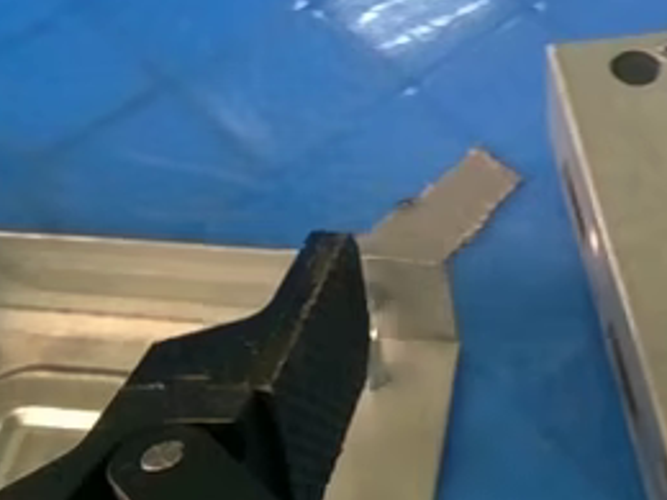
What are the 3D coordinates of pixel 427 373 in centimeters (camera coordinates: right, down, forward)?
(2.0, 2.5, 22.4)

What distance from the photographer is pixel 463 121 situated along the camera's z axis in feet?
0.859

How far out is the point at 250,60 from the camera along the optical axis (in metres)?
0.285

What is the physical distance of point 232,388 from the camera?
12.7cm

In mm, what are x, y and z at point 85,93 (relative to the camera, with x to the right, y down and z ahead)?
(-56, -38, 287)

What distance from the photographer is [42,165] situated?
0.903 ft

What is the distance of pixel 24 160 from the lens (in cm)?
27.7

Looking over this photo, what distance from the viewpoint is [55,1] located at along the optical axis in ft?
1.010

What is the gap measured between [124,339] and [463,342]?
6.7 centimetres

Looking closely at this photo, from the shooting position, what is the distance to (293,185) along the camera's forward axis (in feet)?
0.850

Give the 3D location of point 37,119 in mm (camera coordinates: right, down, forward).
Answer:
(-65, -32, 284)

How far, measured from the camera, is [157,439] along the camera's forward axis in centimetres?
12.0

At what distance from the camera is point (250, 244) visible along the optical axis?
0.825ft
